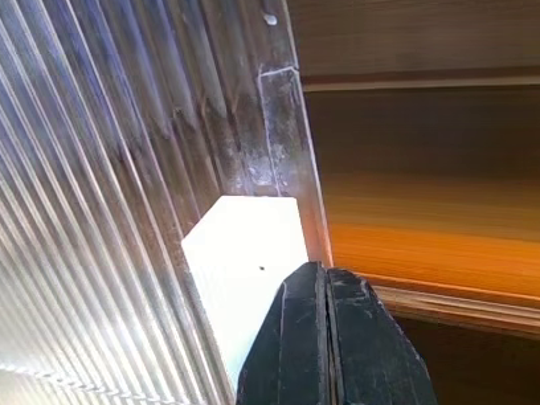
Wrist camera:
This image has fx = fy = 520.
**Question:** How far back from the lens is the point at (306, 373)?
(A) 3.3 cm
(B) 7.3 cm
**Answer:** B

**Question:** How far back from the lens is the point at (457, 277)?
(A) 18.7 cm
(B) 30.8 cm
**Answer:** B

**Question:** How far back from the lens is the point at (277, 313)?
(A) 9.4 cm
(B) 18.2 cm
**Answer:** A

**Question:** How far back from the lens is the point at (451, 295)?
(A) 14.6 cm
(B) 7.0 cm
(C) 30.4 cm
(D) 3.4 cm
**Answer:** C

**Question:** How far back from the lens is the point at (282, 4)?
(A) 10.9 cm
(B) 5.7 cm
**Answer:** A

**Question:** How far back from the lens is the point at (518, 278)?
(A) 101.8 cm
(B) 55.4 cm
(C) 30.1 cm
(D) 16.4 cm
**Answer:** C

